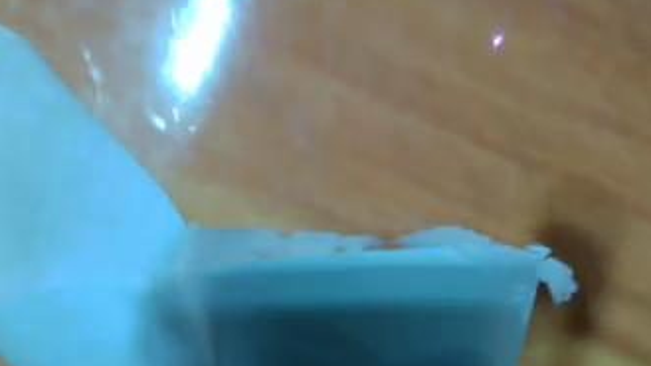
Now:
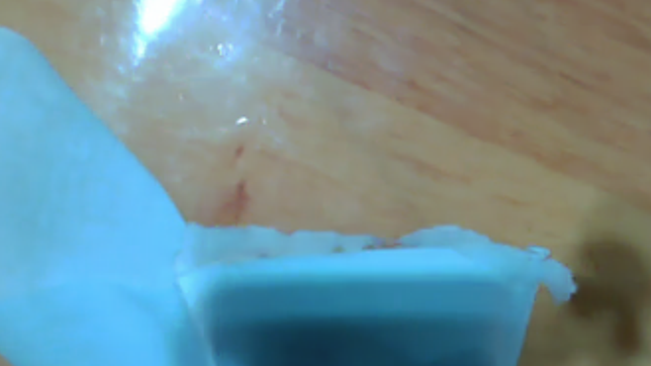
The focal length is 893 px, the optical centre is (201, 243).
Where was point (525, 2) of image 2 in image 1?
[534, 176]
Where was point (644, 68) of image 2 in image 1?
[647, 236]
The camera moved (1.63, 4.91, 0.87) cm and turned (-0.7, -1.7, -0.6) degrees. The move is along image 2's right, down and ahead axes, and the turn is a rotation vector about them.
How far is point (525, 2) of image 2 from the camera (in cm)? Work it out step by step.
Match in image 1: (534, 176)
Lens distortion: small
Corrected for the turn = (534, 176) rotated by (0.7, 1.7, 0.6) degrees = (566, 168)
Parallax in y = 168 - 2 = 166 px
Pixels from centre = 168 - 243 = -75 px
Depth = (focal length * move down - pixels from centre * move ahead) / parallax = (893 * 4.91 - (-75) * 0.87) / 166 = (4384.63 - (-65.25)) / 166 = 4449.88 / 166 = 26.8 cm
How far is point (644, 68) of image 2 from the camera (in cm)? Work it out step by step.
Match in image 1: (647, 236)
Lens distortion: small
Corrected for the turn = (647, 236) rotated by (0.7, 1.7, 0.6) degrees = (681, 230)
Parallax in y = 230 - 68 = 162 px
Pixels from centre = 230 - 243 = -13 px
Depth = (focal length * move down - pixels from centre * move ahead) / parallax = (893 * 4.91 - (-13) * 0.87) / 162 = (4384.63 - (-11.31)) / 162 = 4395.94 / 162 = 27.1 cm
